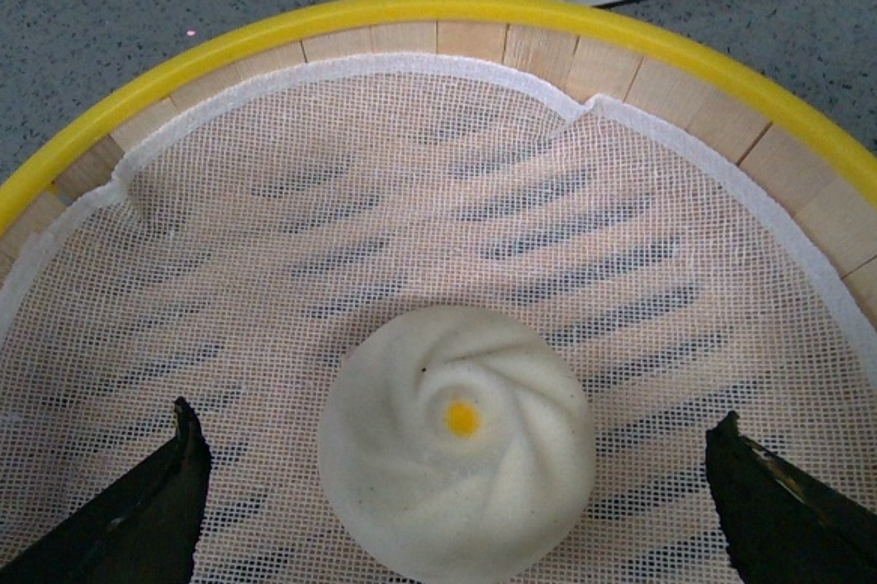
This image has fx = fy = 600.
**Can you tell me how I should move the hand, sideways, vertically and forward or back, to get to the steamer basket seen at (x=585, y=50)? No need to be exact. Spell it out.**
Four centimetres right / five centimetres up / eight centimetres forward

